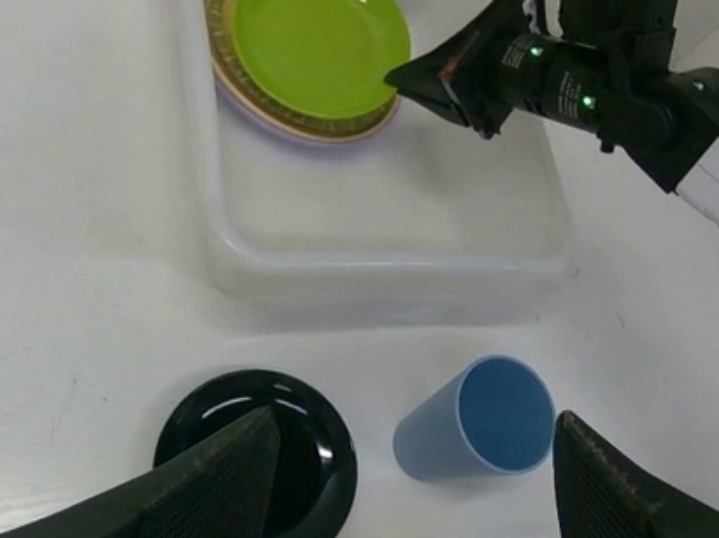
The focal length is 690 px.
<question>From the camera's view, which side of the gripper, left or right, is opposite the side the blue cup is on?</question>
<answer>Left.</answer>
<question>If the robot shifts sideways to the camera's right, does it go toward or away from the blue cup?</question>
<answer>Toward.</answer>
